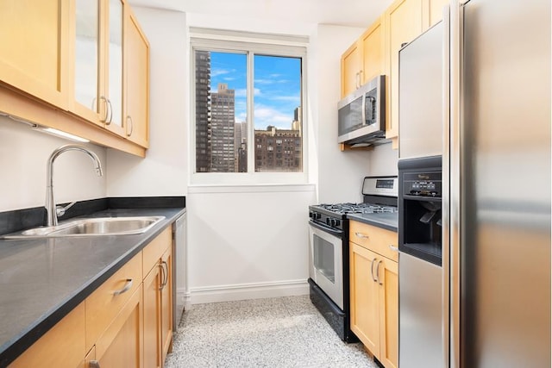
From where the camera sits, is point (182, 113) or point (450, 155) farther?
point (182, 113)

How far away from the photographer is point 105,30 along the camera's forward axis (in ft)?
4.94

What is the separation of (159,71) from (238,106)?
80 cm

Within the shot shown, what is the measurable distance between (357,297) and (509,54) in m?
1.53

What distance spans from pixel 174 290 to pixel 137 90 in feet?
4.81

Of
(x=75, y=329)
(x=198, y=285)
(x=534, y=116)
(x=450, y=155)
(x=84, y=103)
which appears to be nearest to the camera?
(x=75, y=329)

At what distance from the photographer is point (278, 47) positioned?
9.95 feet

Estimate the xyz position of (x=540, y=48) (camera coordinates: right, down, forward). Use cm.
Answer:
(68, -35, 75)

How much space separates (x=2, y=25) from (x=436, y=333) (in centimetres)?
176

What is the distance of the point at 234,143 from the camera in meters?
3.00

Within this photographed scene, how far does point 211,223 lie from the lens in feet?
8.85

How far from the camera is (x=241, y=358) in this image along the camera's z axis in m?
1.82

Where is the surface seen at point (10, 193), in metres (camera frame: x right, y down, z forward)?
(-1.21, 0.04, 1.33)

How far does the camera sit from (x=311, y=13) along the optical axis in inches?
101

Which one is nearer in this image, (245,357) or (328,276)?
(245,357)

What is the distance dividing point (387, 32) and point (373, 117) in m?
0.58

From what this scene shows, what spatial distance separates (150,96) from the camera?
2525mm

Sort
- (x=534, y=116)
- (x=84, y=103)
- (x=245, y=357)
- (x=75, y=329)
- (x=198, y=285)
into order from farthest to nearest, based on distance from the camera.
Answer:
(x=198, y=285), (x=245, y=357), (x=84, y=103), (x=534, y=116), (x=75, y=329)

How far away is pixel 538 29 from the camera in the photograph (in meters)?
0.76

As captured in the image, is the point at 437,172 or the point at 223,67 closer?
the point at 437,172

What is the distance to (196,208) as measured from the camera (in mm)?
2668

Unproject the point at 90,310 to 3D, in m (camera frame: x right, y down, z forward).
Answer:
(-0.44, 0.30, 0.69)

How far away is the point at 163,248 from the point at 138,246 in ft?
2.08
